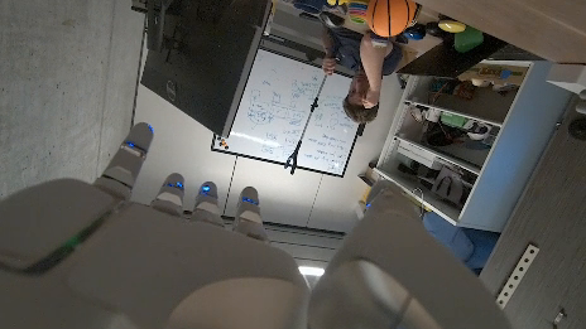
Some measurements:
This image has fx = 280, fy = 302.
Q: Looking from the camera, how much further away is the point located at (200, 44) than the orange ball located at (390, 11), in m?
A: 0.15m
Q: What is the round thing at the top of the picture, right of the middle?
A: It's a basketball.
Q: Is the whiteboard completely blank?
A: No, it has handwriting on it.
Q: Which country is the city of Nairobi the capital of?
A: Nairobi is the capital of Kenya.
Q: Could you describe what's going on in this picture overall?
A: The view is upside down and shows an indoor workspace, with a pale robotic hand with blue-lit fingertips in the foreground. A person near the top is holding a long pole-like tool in front of a whiteboard covered in writing. There is also a large dark panel on the left and a white shelving unit full of assorted items on the right.
